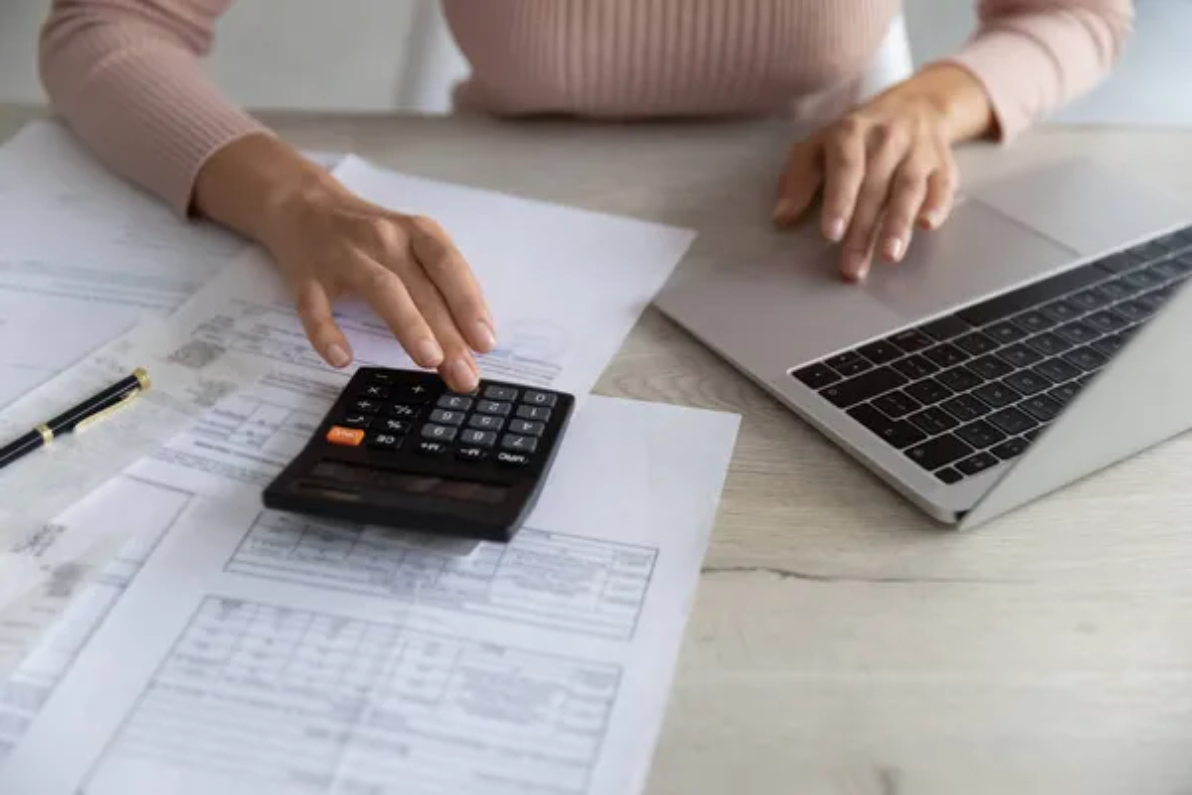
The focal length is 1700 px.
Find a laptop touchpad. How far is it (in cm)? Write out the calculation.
Pixel: (962, 263)
Endpoints: (865, 289), (1073, 251)
Span in the image = √((1073 − 865)² + (289 − 251)²) = 211 px
Real span ≈ 10.4 cm
Distance = focal length × real span / span in the image = 1700 × 10.4 / 211 = 83.8 cm
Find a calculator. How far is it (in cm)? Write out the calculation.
Pixel: (428, 456)
Endpoints: (265, 491), (559, 440)
Span in the image = √((559 − 265)² + (491 − 440)²) = 298 px
Real span ≈ 12.0 cm
Distance = focal length × real span / span in the image = 1700 × 12.0 / 298 = 68.5 cm
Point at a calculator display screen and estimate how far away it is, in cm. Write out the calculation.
Pixel: (408, 483)
Endpoints: (312, 470), (503, 495)
Span in the image = √((503 − 312)² + (495 − 470)²) = 193 px
Real span ≈ 7.6 cm
Distance = focal length × real span / span in the image = 1700 × 7.6 / 193 = 66.9 cm
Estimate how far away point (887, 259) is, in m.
0.831
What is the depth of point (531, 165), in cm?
95.4
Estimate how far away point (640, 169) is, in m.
0.951
